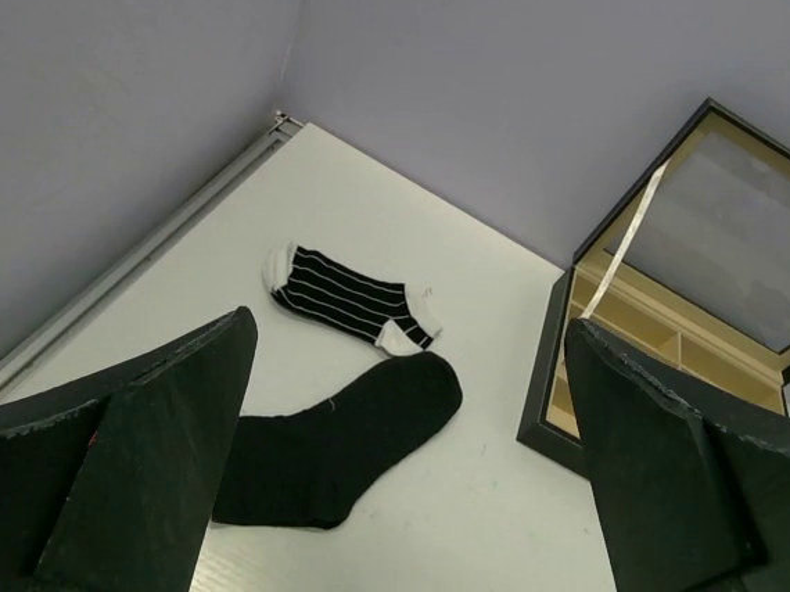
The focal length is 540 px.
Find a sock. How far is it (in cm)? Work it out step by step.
Pixel: (387, 315)
Edge pixels: (265, 262), (436, 336)
Apparent size = sqrt((436 - 265)^2 + (336 - 262)^2) = 186 px
Real size: about 19.4 cm
Distance from the camera = focal length * real size / apparent size = 540 * 19.4 / 186 = 56.3 cm
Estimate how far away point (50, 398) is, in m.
0.086
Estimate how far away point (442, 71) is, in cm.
64.8
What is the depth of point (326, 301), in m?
0.560
